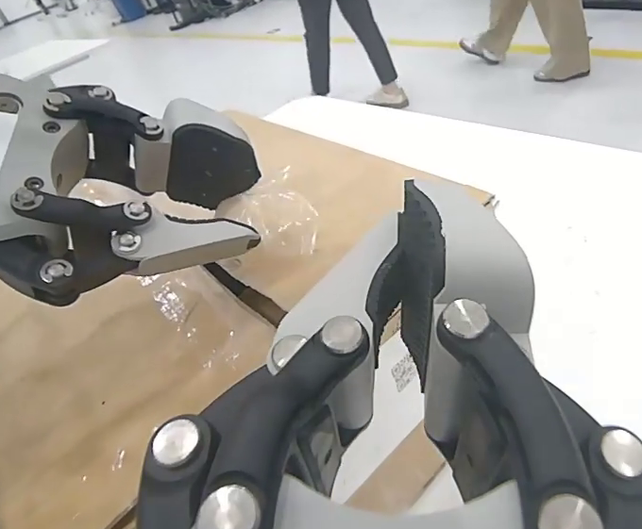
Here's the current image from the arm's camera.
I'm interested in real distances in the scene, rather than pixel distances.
Going straight from pixel 378,494 to pixel 630,46 covers 2365 mm.
Behind pixel 378,494, at a greater camera distance, sits pixel 630,46, by 1528 mm.
The range from the camera to pixel 328,123 is 738 mm.
Pixel 527,107 and pixel 70,220 are 1881 mm apart.
The camera sees pixel 527,107 at a depth of 1699 mm.
Measured in 3D, the distance from pixel 328,123 to pixel 43,222 is 606 mm.
Pixel 43,222 lies at roughly 180 mm from the camera.
